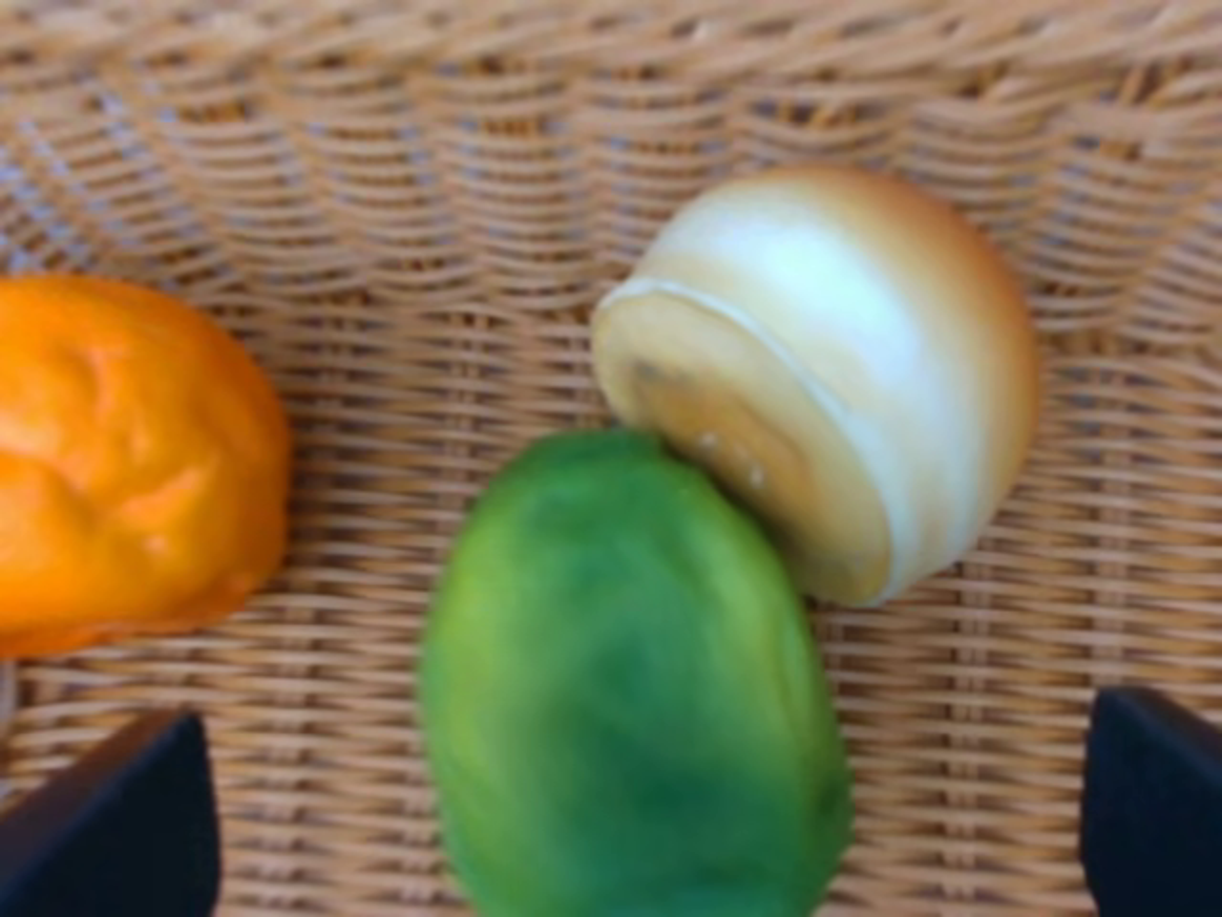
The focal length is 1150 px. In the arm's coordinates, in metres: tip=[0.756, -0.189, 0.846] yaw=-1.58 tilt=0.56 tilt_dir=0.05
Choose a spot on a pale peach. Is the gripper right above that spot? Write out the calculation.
Pale peach: at (841, 365)
Going straight down, the gripper lands at: (653, 737)
Offset right in the picture ≈ 0.027 m
Offset up in the picture ≈ 0.050 m
Picture right, in the arm's axes = (cos(yaw), sin(yaw)) = (cos(-1.58), sin(-1.58)) = (-0.009, -1.000)
Picture up, in the arm's axes = (-sin(yaw), cos(yaw)) = (1.000, -0.009)
Move = offset right × picture right + offset up × picture up = 0.027 × (-0.009, -1.000) + 0.050 × (1.000, -0.009) = (0.050, -0.027) m
Target = tip + move = (0.756, -0.189) + (0.050, -0.027) = (0.806, -0.216) m
Distance to move = √(0.050² + (-0.027)²) = 0.057 m
Lined up (within 0.02 m)? 0.057 ≥ 0.02, so no
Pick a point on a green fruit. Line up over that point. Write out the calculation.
Green fruit: at (631, 707)
Going straight down, the gripper lands at: (653, 737)
Offset right in the picture ≈ -0.003 m
Offset up in the picture ≈ 0.004 m
Picture right, in the arm's axes = (cos(yaw), sin(yaw)) = (cos(-1.58), sin(-1.58)) = (-0.009, -1.000)
Picture up, in the arm's axes = (-sin(yaw), cos(yaw)) = (1.000, -0.009)
Move = offset right × picture right + offset up × picture up = -0.003 × (-0.009, -1.000) + 0.004 × (1.000, -0.009) = (0.004, 0.003) m
Target = tip + move = (0.756, -0.189) + (0.004, 0.003) = (0.760, -0.186) m
Distance to move = √(0.004² + 0.003²) = 0.005 m
Lined up before moving (within 0.02 m)? 0.005 < 0.02, so yes
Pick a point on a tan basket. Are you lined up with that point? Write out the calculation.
Tan basket: at (382, 113)
Going straight down, the gripper lands at: (653, 737)
Offset right in the picture ≈ -0.043 m
Offset up in the picture ≈ 0.100 m
Picture right, in the arm's axes = (cos(yaw), sin(yaw)) = (cos(-1.58), sin(-1.58)) = (-0.009, -1.000)
Picture up, in the arm's axes = (-sin(yaw), cos(yaw)) = (1.000, -0.009)
Move = offset right × picture right + offset up × picture up = -0.043 × (-0.009, -1.000) + 0.100 × (1.000, -0.009) = (0.100, 0.042) m
Target = tip + move = (0.756, -0.189) + (0.100, 0.042) = (0.856, -0.147) m
Distance to move = √(0.100² + 0.042²) = 0.108 m
Lined up (within 0.02 m)? 0.108 ≥ 0.02, so no
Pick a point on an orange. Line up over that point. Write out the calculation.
Orange: at (125, 459)
Going straight down, the gripper lands at: (653, 737)
Offset right in the picture ≈ -0.074 m
Offset up in the picture ≈ 0.039 m
Picture right, in the arm's axes = (cos(yaw), sin(yaw)) = (cos(-1.58), sin(-1.58)) = (-0.009, -1.000)
Picture up, in the arm's axes = (-sin(yaw), cos(yaw)) = (1.000, -0.009)
Move = offset right × picture right + offset up × picture up = -0.074 × (-0.009, -1.000) + 0.039 × (1.000, -0.009) = (0.040, 0.074) m
Target = tip + move = (0.756, -0.189) + (0.040, 0.074) = (0.796, -0.115) m
Distance to move = √(0.040² + 0.074²) = 0.084 m
Lined up before moving (within 0.02 m)? 0.084 ≥ 0.02, so no
